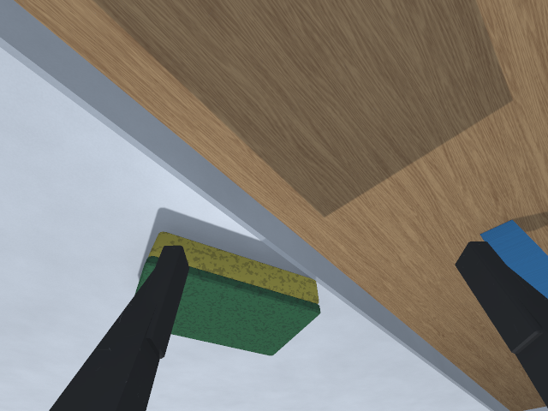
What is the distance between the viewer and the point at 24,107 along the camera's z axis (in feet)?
0.369

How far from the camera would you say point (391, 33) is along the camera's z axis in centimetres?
79.2

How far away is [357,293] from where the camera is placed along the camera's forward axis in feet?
0.733

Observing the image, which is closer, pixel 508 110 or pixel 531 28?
pixel 531 28

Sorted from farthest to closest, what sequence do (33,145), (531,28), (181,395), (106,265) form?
(531,28)
(181,395)
(106,265)
(33,145)

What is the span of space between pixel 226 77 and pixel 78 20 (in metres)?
0.422

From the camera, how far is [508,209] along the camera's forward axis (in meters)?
1.198

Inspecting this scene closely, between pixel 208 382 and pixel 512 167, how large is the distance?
4.243 feet

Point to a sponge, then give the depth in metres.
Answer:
(237,298), 0.154 metres

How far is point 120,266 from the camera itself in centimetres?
17.5

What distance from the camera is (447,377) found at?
0.289 meters

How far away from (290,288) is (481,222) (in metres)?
1.417

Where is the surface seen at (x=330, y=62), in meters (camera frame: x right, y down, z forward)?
(0.169, -0.431, 0.838)

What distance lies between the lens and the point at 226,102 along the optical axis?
91.3cm

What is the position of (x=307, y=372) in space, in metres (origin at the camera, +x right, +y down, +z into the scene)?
(0.034, 0.168, 0.280)

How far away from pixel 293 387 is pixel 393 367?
109 millimetres

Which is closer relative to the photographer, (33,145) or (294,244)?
(33,145)

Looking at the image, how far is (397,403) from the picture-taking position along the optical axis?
1.110ft
